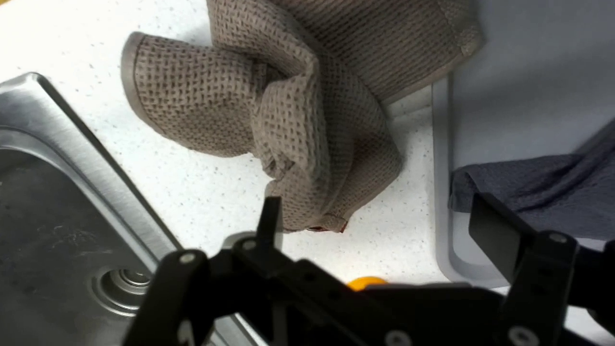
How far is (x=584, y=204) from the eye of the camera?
27.3 centimetres

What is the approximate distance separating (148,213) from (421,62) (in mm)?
265

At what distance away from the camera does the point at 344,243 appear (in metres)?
0.349

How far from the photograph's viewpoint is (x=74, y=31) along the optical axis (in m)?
0.245

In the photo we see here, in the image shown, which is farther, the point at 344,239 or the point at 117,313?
the point at 117,313

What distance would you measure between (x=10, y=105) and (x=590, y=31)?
43.3cm

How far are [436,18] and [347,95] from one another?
0.074m

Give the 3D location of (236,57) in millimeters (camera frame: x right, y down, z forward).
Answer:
(-44, -66, 208)

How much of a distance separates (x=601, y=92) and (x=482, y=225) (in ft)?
0.710

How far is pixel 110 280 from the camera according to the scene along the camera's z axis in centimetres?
58.0

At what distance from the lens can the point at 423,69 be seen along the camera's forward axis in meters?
0.242

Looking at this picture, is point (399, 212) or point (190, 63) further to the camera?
point (399, 212)

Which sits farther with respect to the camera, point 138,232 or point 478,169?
point 138,232

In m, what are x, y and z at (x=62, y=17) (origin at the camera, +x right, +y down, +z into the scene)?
(-0.170, -0.104, 0.240)

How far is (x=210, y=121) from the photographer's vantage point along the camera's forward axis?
223mm

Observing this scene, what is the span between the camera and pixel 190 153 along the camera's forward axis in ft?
0.966

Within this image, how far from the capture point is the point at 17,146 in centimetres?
29.2

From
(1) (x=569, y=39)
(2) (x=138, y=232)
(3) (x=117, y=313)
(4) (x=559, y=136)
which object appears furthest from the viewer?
(3) (x=117, y=313)

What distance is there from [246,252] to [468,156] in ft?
0.820

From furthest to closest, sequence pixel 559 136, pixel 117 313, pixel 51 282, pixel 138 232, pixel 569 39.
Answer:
1. pixel 117 313
2. pixel 51 282
3. pixel 138 232
4. pixel 559 136
5. pixel 569 39

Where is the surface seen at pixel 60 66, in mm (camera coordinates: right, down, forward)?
(-183, -75, 257)

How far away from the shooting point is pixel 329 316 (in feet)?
0.252

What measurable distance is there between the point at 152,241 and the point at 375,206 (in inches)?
8.52
